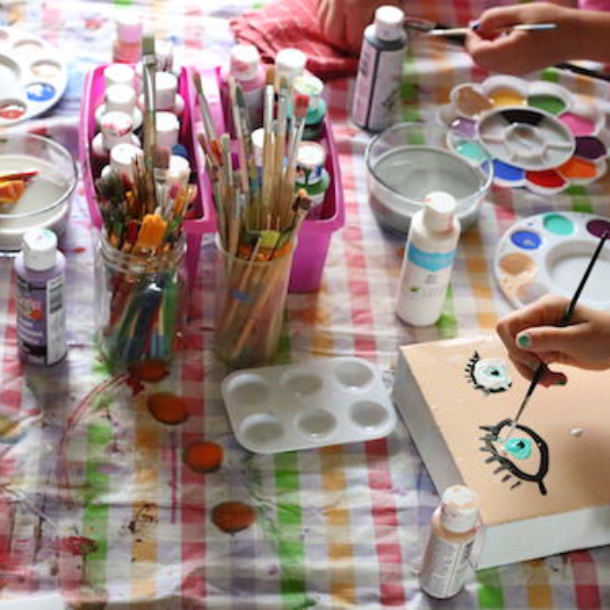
What's the distance from my viewpoint to the glass jar @ 139,305 (centimeters)? Digits only.
128
From this vantage point, how far off is the white paint palette @ 308,404 (centimeters)? Digits only.
129
Depth estimate for the spot at pixel 62,496, please. Use centimeters. Digits only.
124
How far do you reckon the glass jar @ 139,305 is from the small paint bottle @ 41,300 (centimeters)? Digits only.
7
How far does the small paint bottle @ 41,300 lie from the point of view of this shot (centimeters)? Digits only.
126
Which is closer: the palette with colorful paint @ 529,133, the spot at pixel 504,406?
spot at pixel 504,406
